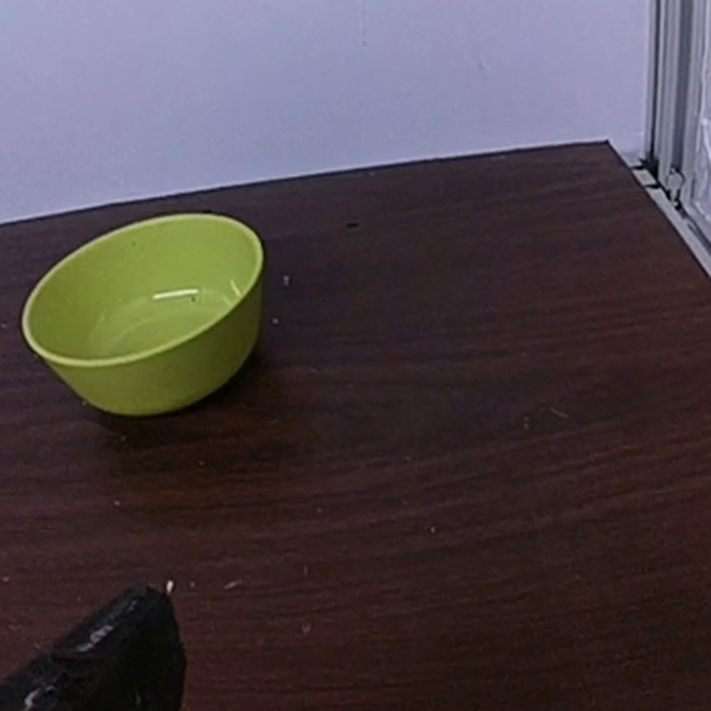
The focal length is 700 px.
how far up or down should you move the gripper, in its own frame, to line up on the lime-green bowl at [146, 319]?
Down by 6.7 centimetres.
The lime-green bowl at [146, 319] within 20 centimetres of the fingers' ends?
No.
